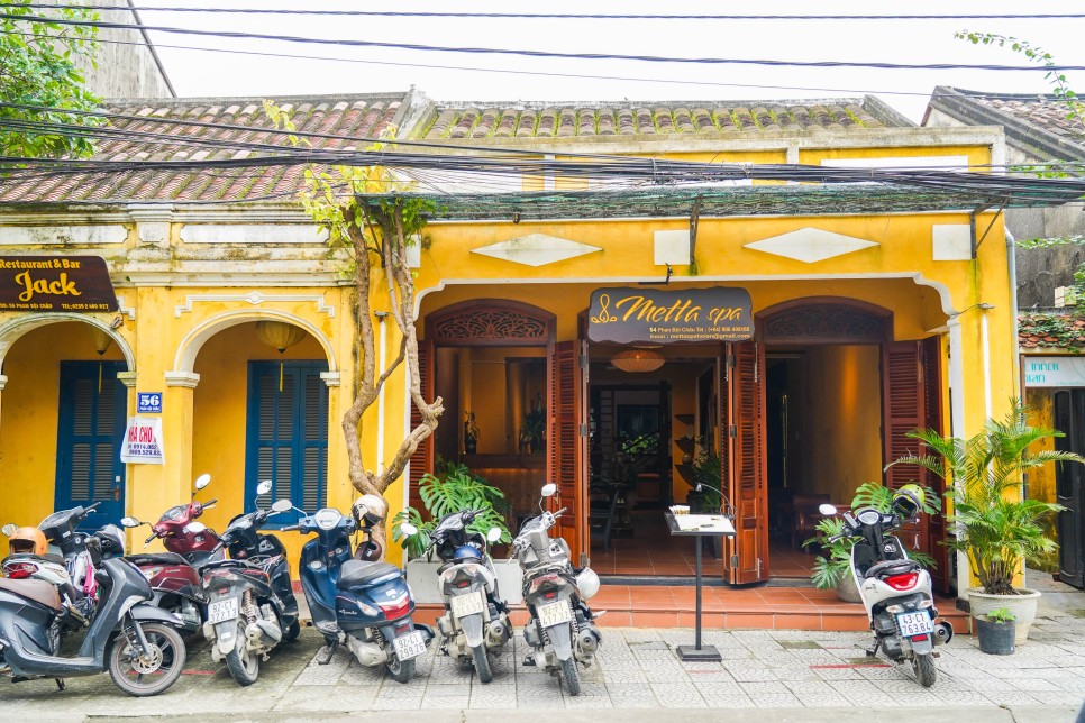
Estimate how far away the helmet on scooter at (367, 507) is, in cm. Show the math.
Edge pixels: (352, 509), (387, 509)
True span: about 26.5 cm
Apparent span = 387 - 352 = 35 px
Focal length: about 810 px
Distance from the camera = focal length * true span / apparent span = 810 * 26.5 / 35 = 613.3 cm
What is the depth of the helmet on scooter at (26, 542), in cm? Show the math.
Edge pixels: (8, 541), (47, 541)
True span: about 29.7 cm
Apparent span = 47 - 8 = 39 px
Distance from the camera = focal length * true span / apparent span = 810 * 29.7 / 39 = 616.8 cm
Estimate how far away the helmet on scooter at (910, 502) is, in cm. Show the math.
Edge pixels: (908, 484), (907, 518)
True span: about 25.7 cm
Apparent span = sqrt((908 - 907)^2 + (518 - 484)^2) = 34 px
Distance from the camera = focal length * true span / apparent span = 810 * 25.7 / 34 = 612.3 cm
